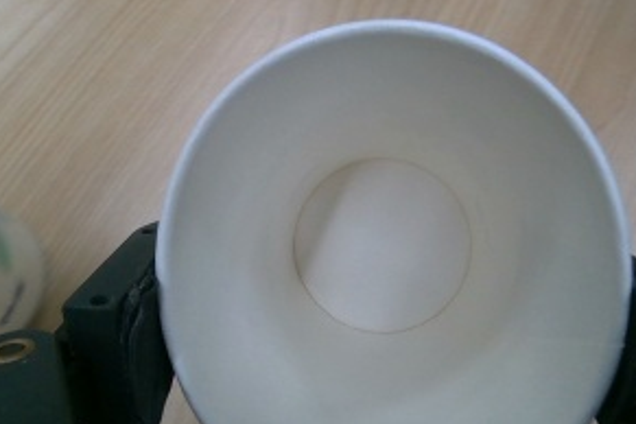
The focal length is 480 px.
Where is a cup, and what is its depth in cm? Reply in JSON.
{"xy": [381, 241], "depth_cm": 12.7}
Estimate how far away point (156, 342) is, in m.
0.078
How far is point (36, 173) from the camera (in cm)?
17.4
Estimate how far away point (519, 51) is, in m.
0.199
